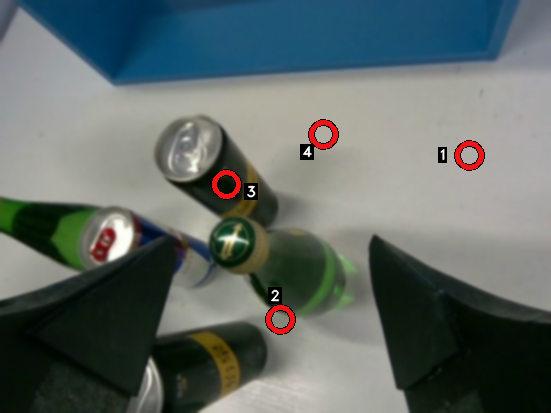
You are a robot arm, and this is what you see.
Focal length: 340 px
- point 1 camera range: 319 millimetres
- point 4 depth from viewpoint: 374 millimetres
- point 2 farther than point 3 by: 73 millimetres
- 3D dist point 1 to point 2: 239 millimetres
